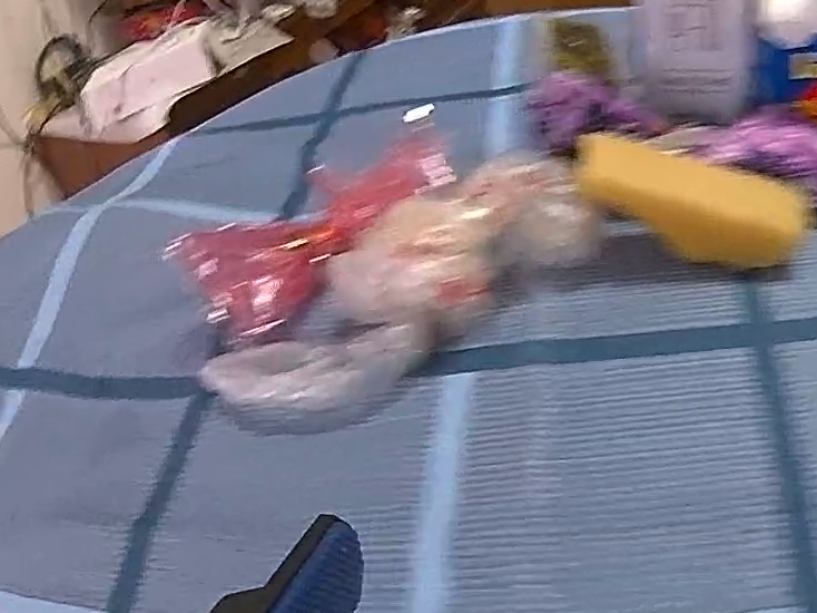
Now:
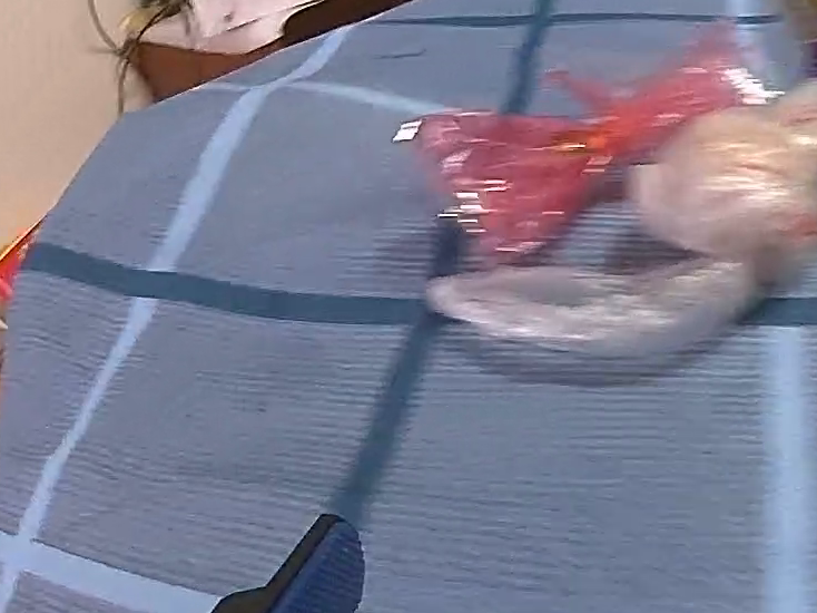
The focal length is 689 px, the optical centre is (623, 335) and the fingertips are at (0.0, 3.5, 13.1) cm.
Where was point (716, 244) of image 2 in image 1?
[383, 314]
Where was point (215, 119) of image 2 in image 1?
[61, 239]
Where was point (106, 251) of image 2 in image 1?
out of view
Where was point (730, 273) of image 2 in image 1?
[401, 336]
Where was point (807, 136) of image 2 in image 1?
[477, 209]
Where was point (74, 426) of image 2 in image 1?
out of view
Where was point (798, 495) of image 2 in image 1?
[446, 510]
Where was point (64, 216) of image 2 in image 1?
out of view
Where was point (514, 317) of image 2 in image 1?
[249, 385]
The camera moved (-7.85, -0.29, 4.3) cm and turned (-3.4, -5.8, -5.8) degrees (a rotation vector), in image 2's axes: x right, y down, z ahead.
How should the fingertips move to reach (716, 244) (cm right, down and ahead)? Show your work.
Same point in image 1: (383, 314)
Lens distortion: small
With the camera's turn undone = (383, 314) rotated by (3.4, 5.8, 5.8) degrees = (463, 254)
Disparity in x = 463 - 716 = -253 px
Pixels from centre = 463 - 623 = -160 px
Depth = (focal length * move right - pixels from centre * move ahead) / disparity = (689 * (-7.85) - (-160) * 4.3) / (-253) = (-5408.65 - (-688)) / (-253) = -4720.65 / (-253) = 18.7 cm
Right of the camera = (x - centre x) * depth / focal length = (716 - 623) * 18.7 / 689 = 2.5 cm
Down from the camera = (y - centre y) * depth / focal length = (244 - 335) * 18.7 / 689 = -2.5 cm
Offset = (right, down, depth) - fingertips = (2.5, -2.5, 18.7) - (0.0, 3.5, 13.1) = (2.5, -6.0, 5.6) cm
Between the fingers? no
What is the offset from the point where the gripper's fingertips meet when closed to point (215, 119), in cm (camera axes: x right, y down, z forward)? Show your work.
Same point in image 1: (61, 239)
Lens distortion: too large to triangulate
Depth by eye: about 23.1 cm
Right of the camera: about -16.4 cm
Down from the camera: about -8.6 cm
Offset = (right, down, depth) - fingertips = (-16.4, -8.6, 23.1) - (0.0, 3.5, 13.1) = (-16.4, -12.1, 10.0) cm
Between the fingers? no
